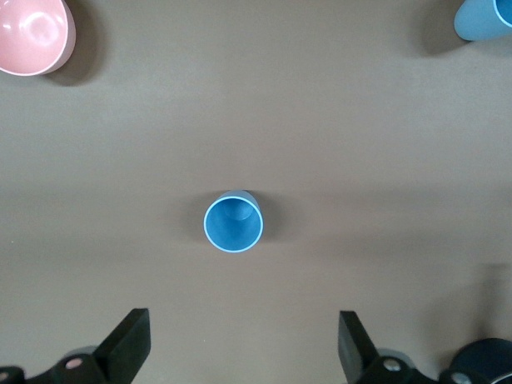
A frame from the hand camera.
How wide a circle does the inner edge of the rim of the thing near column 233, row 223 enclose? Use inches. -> approx. 2.9in
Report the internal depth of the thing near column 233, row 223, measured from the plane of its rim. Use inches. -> approx. 3.6in
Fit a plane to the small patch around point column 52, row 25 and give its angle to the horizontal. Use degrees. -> approx. 5 degrees
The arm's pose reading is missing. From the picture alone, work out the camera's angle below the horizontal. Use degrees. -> approx. 77 degrees
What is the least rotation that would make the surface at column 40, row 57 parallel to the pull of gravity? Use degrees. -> approx. 70 degrees
